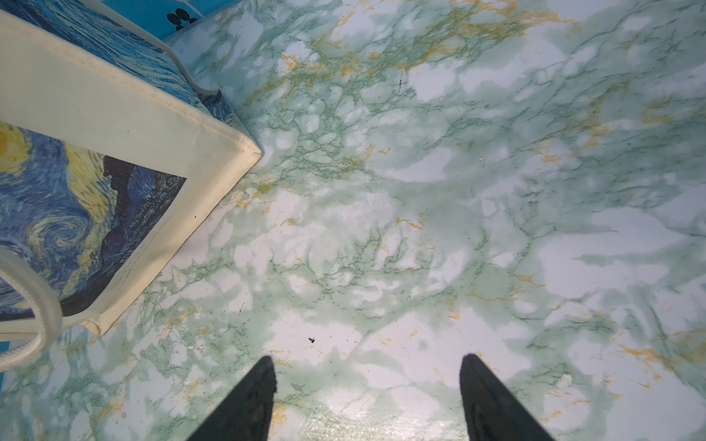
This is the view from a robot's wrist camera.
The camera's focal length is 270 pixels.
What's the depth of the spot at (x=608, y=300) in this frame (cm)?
about 18.7 cm
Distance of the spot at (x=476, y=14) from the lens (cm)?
about 26.2 cm
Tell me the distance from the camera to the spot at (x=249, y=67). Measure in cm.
about 37.2 cm
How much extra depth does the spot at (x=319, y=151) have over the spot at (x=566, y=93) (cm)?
about 8.5 cm
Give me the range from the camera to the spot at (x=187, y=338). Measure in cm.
about 33.3 cm
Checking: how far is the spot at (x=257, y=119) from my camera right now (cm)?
about 34.9 cm
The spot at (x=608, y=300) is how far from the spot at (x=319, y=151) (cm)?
about 28.2 cm
